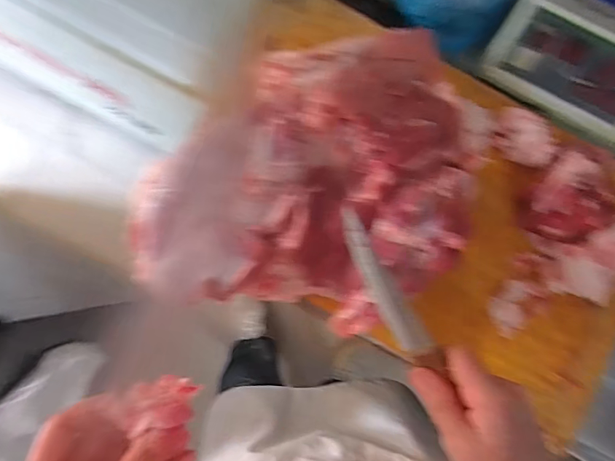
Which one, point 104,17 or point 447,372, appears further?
point 104,17

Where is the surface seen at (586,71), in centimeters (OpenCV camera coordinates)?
(35.3, -20.2, 53.8)

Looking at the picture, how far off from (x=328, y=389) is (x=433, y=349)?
531mm

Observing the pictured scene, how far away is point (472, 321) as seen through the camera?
0.532 m

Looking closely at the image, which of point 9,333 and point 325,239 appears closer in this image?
point 325,239

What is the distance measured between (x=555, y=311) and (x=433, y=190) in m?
0.219

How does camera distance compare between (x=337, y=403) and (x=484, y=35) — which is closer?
(x=484, y=35)

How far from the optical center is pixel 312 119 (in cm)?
47.1

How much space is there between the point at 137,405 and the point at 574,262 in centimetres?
49.4

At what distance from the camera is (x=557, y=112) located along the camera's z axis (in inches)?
22.55

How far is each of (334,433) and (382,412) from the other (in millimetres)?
114

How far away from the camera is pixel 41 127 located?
1.587 metres

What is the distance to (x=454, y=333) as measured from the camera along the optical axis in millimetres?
536

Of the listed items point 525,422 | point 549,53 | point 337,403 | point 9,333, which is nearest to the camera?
point 525,422

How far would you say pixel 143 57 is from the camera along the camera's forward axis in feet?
2.504

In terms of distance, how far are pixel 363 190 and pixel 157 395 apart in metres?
0.284

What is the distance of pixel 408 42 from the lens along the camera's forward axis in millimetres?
515

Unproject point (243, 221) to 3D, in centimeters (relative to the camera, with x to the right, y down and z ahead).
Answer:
(-6.9, -0.9, 45.3)

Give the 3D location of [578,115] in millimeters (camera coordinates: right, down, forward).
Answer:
(365, -155, 572)

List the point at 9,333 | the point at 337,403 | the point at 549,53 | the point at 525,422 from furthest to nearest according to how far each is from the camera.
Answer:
the point at 337,403, the point at 9,333, the point at 549,53, the point at 525,422

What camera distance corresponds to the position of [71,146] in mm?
1528

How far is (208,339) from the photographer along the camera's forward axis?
139.3 centimetres

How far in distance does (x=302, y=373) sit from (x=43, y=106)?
1313 millimetres
